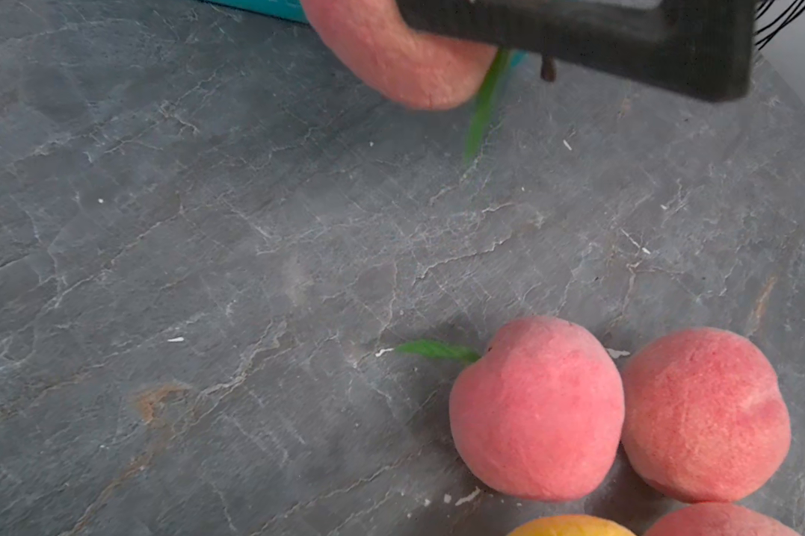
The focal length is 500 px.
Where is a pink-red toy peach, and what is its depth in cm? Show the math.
Pixel: (535, 400)
Edges: (451, 393), (622, 421)
Size in the image = √((622 − 451)² + (421 − 393)²) = 173 px
Physical size ≈ 6.8 cm
Depth = focal length × physical size ÷ size in the image = 500 × 6.8 ÷ 173 = 19.7 cm
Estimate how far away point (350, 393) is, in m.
0.229
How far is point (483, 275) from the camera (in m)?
0.283
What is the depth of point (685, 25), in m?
0.099
